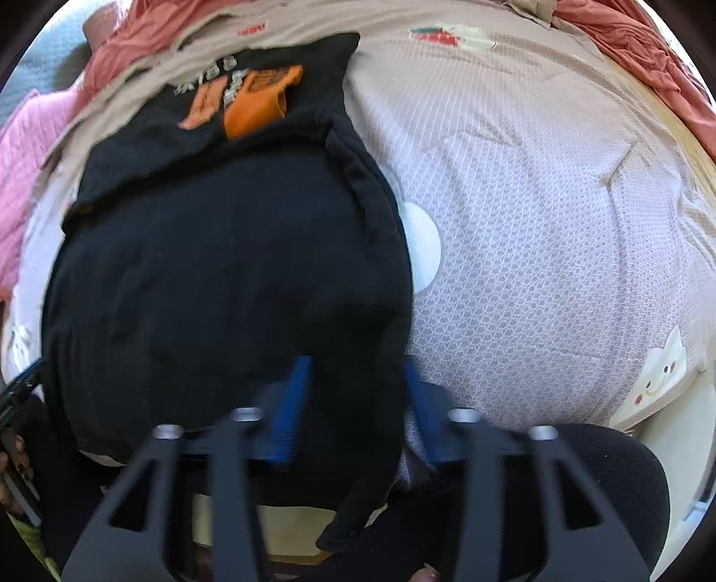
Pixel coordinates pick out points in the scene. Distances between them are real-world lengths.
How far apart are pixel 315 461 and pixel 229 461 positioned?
0.239 feet

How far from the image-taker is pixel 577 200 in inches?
5.16

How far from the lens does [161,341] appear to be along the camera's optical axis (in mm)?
137

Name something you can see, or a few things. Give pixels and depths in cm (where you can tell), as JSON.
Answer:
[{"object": "black sweatshirt", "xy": [223, 268], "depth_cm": 14.1}, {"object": "salmon blanket", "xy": [635, 40]}, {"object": "patterned bedspread", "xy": [536, 224], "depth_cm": 13.2}]

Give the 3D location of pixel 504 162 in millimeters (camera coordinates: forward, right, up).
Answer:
(144, 96, 86)

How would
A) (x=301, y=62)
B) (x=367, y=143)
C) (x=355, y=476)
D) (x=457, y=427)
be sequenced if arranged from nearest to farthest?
(x=457, y=427) → (x=355, y=476) → (x=367, y=143) → (x=301, y=62)

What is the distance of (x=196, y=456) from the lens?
0.195 ft

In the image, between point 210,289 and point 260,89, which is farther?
point 260,89

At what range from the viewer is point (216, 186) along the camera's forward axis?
164mm

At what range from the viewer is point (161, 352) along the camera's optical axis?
13.6cm

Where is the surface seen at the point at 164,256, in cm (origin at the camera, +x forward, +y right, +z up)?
(15.1, -12.8, 2.6)

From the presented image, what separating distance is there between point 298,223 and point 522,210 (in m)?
0.129

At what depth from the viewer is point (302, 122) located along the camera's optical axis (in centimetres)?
16.6

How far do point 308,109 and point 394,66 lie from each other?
0.333 ft

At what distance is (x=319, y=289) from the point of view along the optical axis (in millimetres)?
131

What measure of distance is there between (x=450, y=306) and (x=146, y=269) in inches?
7.73

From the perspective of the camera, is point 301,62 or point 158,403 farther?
point 301,62

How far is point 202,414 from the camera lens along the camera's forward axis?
12.9 centimetres
